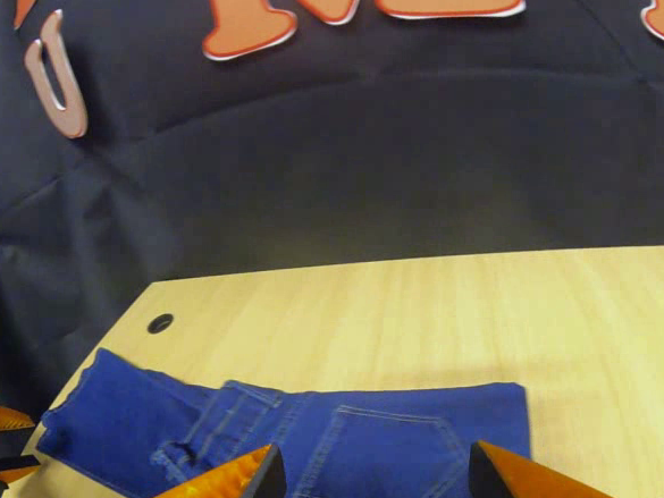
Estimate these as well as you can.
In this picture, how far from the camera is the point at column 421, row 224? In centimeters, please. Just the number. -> 51.9
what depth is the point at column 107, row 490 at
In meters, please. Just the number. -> 0.297
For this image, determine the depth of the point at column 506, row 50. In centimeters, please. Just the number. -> 32.0
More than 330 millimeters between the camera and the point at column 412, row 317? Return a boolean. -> true
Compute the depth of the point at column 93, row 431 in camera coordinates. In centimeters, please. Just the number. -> 35.9
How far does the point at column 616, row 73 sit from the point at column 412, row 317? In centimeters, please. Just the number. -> 45.3
